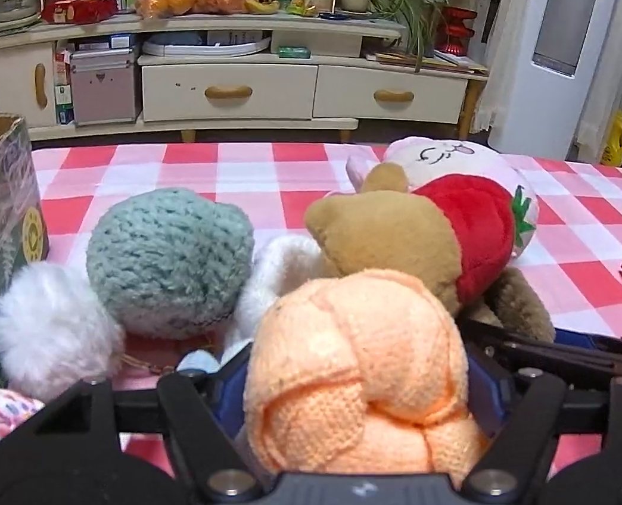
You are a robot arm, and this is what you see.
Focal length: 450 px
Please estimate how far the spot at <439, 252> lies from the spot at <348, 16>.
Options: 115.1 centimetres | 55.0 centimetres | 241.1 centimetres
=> 115.1 centimetres
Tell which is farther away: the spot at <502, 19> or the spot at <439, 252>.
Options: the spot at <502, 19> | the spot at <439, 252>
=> the spot at <502, 19>
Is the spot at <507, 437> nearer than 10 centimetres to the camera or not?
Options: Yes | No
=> Yes
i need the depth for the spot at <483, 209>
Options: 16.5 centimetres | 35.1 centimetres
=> 16.5 centimetres
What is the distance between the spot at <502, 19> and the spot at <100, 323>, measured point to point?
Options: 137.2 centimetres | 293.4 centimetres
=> 137.2 centimetres
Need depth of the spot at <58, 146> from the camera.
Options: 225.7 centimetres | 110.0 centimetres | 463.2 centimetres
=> 110.0 centimetres
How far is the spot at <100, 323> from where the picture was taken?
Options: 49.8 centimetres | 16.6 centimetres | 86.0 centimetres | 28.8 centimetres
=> 16.6 centimetres
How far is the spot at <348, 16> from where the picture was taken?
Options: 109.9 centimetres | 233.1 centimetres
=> 109.9 centimetres
